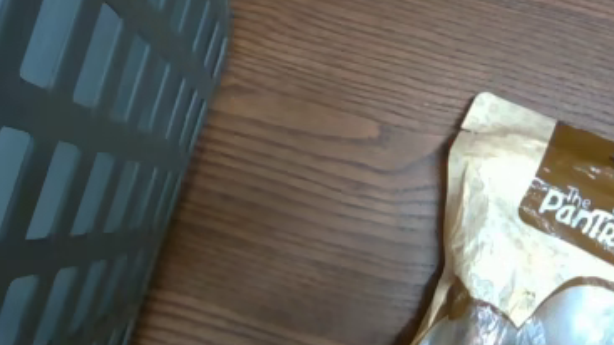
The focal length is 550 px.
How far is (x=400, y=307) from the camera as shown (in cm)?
29.2

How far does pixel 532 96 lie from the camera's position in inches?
11.66

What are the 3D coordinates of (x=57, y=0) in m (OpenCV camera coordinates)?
(-0.062, -0.042, 0.142)

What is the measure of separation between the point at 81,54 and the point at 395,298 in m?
0.202

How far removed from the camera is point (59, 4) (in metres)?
0.143

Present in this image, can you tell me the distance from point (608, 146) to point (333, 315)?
0.557 feet

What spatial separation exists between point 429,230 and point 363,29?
118mm

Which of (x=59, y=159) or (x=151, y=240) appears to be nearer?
(x=59, y=159)

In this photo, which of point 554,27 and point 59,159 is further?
point 554,27

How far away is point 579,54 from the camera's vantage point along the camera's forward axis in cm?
29.6

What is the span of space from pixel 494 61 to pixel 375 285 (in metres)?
0.141

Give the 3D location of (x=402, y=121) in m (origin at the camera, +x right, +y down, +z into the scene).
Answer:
(0.053, -0.028, 0.302)

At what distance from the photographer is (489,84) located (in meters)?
0.299

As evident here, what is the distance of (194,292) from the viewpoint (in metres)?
0.306

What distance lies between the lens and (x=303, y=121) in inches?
12.15

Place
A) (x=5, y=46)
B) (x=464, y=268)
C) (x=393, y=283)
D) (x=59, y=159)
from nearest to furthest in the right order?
(x=5, y=46)
(x=59, y=159)
(x=464, y=268)
(x=393, y=283)

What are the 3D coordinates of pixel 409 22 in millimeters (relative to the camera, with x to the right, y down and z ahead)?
(58, -83, 308)

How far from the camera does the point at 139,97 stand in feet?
0.686

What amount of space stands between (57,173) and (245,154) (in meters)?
0.149

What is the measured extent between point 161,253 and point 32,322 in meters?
0.133

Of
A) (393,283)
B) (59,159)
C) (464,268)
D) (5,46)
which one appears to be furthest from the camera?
(393,283)

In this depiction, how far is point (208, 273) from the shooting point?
30.6 cm

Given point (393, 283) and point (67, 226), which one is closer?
point (67, 226)
